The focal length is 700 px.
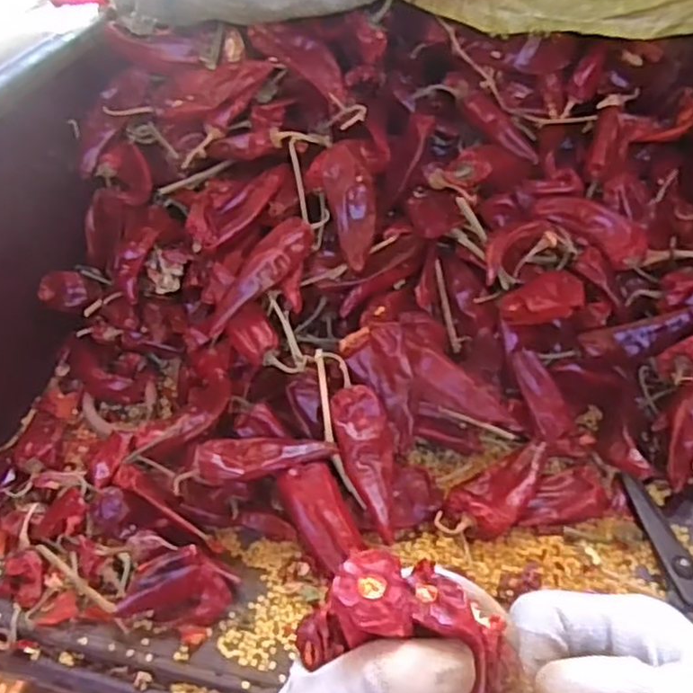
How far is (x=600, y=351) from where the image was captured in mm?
459

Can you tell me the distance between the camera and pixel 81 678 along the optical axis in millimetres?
371

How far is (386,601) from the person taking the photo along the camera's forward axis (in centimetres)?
24.3

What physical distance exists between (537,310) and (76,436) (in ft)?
1.071

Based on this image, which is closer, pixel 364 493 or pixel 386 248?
pixel 364 493

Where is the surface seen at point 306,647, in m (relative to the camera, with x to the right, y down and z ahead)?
(-0.015, 0.114, 0.268)

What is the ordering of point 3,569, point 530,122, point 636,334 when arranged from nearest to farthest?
1. point 3,569
2. point 636,334
3. point 530,122

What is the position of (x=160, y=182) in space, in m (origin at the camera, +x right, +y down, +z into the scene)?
(-0.147, -0.130, 0.536)

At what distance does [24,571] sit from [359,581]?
0.250 m

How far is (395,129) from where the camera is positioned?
0.528 m

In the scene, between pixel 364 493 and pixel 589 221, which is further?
pixel 589 221

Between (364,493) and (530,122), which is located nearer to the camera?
(364,493)

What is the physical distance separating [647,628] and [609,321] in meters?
0.259

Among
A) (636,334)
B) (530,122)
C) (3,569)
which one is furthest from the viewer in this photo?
(530,122)

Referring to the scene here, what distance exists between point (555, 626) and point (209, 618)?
203 millimetres

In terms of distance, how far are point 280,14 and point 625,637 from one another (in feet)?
1.305

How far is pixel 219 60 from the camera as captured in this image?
1.588 ft

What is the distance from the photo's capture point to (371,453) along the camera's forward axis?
42.6 cm

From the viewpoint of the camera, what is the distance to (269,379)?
476 mm

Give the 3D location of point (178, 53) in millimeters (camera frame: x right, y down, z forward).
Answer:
(-125, -218, 503)

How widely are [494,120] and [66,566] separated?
1.347 feet

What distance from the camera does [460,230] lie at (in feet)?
1.633

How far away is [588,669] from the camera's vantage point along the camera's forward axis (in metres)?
0.240
